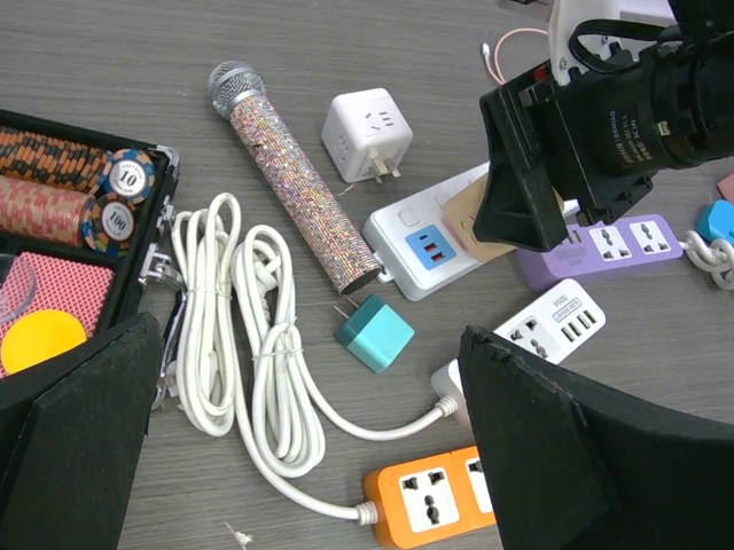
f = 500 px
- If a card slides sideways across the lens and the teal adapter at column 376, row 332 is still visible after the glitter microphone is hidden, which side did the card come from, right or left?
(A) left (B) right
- A
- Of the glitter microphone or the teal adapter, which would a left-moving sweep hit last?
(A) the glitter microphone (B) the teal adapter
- A
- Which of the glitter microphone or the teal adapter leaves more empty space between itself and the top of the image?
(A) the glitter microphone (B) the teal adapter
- B
